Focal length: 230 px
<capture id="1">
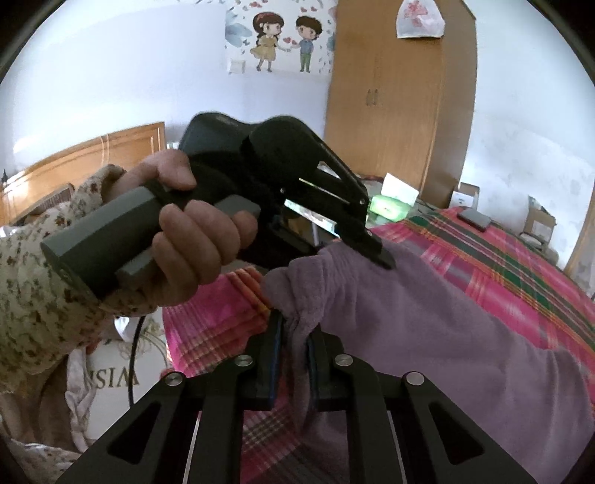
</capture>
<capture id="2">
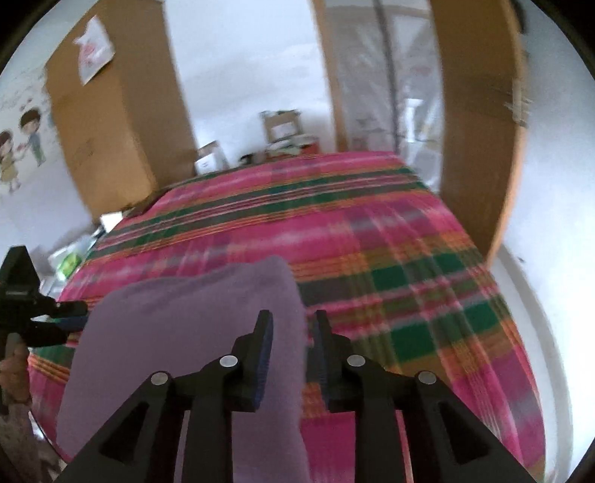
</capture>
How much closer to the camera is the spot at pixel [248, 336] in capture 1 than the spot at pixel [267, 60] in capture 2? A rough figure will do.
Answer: 92 cm.
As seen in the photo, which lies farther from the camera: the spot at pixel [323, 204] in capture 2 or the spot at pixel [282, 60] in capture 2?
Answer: The spot at pixel [282, 60] in capture 2.
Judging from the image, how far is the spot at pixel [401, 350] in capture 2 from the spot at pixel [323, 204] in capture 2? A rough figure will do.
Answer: Roughly 26 cm.
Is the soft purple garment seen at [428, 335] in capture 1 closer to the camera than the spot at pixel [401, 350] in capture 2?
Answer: Yes.
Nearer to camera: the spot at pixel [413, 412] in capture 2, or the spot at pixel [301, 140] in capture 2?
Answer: The spot at pixel [413, 412] in capture 2.
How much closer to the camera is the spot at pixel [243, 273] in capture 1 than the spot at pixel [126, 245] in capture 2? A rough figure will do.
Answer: 18 cm.
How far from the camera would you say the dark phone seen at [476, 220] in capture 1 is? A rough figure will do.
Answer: Roughly 41 cm.
